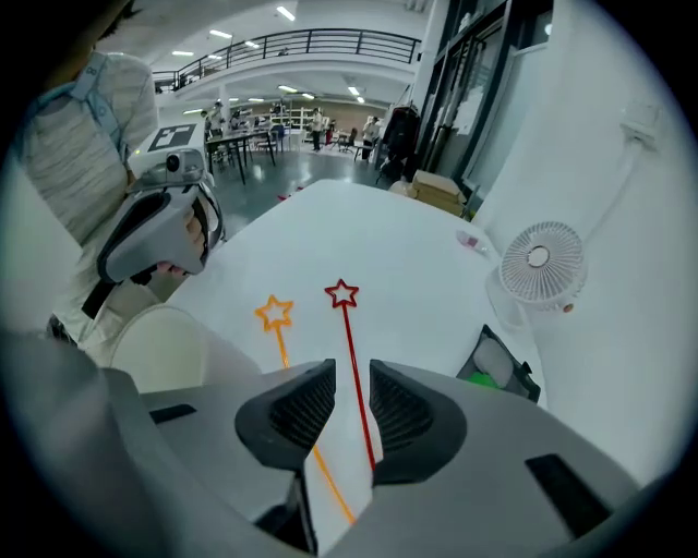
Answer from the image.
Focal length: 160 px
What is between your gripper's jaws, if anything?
The thin shaft of a red stick with a star on its end is between the jaws.
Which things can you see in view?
I can see a white table, two star-tipped sticks, a white fan, a dark pouch, a whitish bin-like container, cardboard boxes, and a person holding a grey device.
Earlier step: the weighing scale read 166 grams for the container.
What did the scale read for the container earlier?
166 grams
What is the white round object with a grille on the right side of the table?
A small electric fan
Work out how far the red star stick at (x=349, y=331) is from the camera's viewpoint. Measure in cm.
Roughly 17.9 centimeters.
